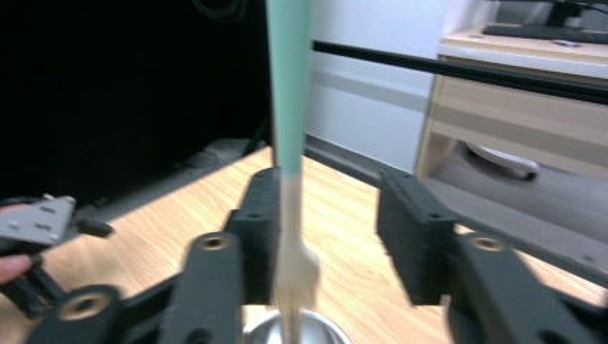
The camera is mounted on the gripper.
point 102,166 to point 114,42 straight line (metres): 0.54
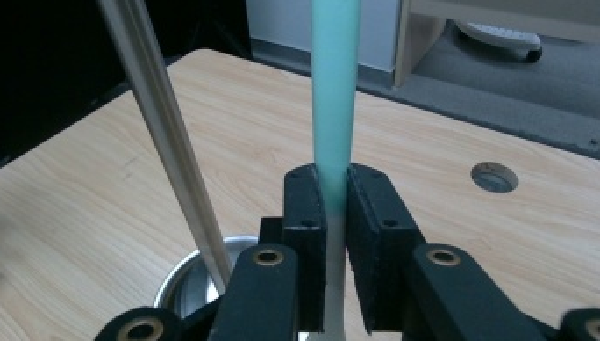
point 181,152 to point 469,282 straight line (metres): 0.18
